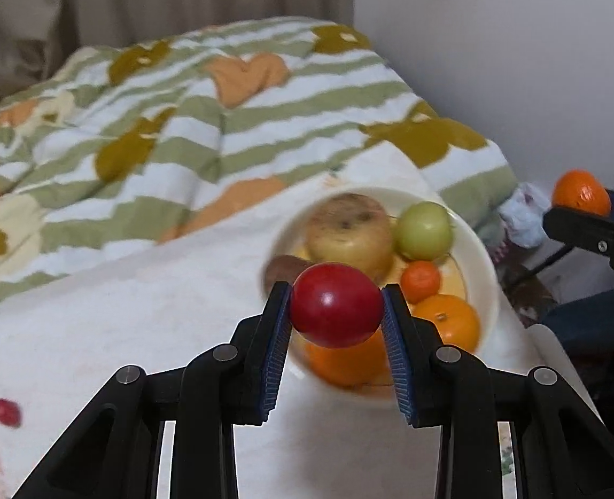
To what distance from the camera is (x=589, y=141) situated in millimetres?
463

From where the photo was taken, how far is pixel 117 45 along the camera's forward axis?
37.17 inches

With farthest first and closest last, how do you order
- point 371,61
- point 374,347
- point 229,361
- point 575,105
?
1. point 371,61
2. point 575,105
3. point 374,347
4. point 229,361

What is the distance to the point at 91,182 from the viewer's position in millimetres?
563

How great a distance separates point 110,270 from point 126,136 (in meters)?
0.440

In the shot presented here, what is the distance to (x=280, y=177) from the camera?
1.773 ft

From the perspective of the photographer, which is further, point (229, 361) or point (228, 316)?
point (228, 316)

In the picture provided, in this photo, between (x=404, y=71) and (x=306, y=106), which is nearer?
(x=306, y=106)

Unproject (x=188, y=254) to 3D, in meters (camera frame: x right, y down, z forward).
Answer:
(-0.115, 0.007, 0.306)

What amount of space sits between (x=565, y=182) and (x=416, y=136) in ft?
1.406

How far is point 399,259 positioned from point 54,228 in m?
0.642

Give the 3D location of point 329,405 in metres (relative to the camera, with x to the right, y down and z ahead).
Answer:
(0.015, 0.123, 0.238)

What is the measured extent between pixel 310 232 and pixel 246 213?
122 millimetres

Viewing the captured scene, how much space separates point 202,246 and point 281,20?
106.0cm

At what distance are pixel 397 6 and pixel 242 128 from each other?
0.680 m

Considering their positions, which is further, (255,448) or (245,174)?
(245,174)

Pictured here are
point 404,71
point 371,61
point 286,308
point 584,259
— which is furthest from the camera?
point 404,71

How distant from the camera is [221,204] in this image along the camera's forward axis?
1.749 ft

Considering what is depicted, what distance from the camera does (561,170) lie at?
56.2 cm

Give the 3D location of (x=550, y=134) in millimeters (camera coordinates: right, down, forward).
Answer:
(541, -243, 555)

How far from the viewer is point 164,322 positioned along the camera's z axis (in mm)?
269

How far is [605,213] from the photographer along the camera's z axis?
4.81 inches

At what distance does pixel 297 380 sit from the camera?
249mm
